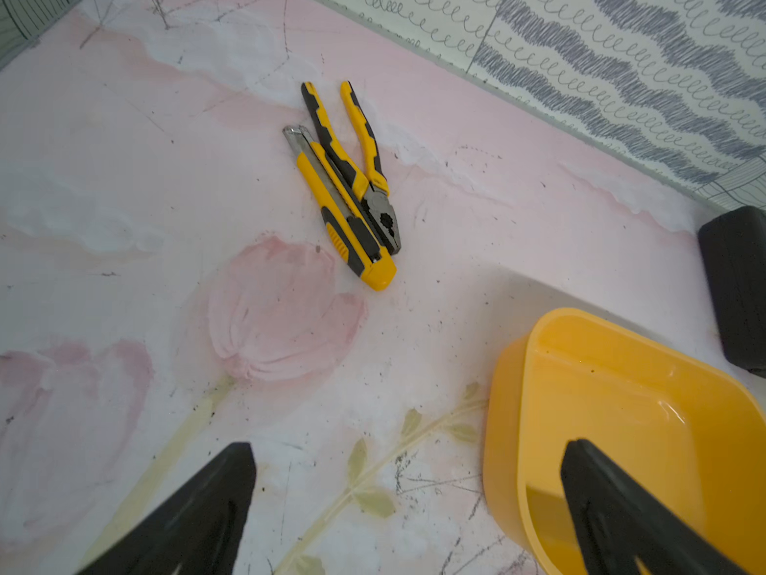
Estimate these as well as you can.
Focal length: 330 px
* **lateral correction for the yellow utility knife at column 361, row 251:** Left.
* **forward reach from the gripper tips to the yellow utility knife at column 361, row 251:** 7.1 inches.
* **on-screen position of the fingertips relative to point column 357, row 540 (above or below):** Above.
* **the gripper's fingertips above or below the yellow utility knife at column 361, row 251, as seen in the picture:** Below.
